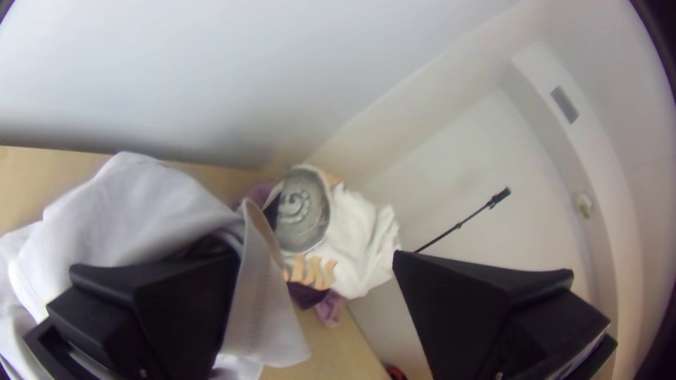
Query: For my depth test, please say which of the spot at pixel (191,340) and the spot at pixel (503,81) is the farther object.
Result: spot at pixel (503,81)
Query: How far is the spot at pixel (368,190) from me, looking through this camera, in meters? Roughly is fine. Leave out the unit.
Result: 1.73
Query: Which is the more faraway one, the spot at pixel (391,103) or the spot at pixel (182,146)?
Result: spot at pixel (391,103)
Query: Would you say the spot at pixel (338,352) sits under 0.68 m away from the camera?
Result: Yes
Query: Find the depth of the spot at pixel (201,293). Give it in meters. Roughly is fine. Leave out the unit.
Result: 0.06
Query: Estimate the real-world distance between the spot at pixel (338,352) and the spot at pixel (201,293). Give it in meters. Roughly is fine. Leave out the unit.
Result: 0.44
